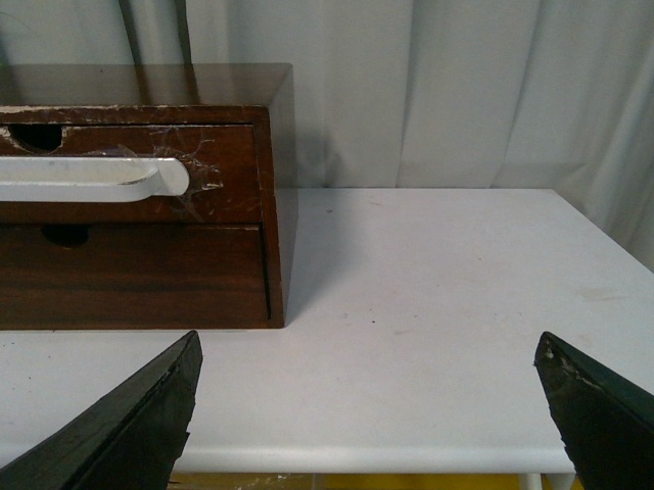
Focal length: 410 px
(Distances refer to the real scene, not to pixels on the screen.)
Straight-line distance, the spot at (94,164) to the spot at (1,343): 215 mm.
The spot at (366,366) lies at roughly 353 mm from the camera.
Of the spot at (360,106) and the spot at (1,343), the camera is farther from the spot at (360,106).
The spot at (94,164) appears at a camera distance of 298 mm.
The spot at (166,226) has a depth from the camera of 327 mm.
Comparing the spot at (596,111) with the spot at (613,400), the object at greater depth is the spot at (596,111).
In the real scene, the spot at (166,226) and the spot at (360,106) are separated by 363 mm, point to point.
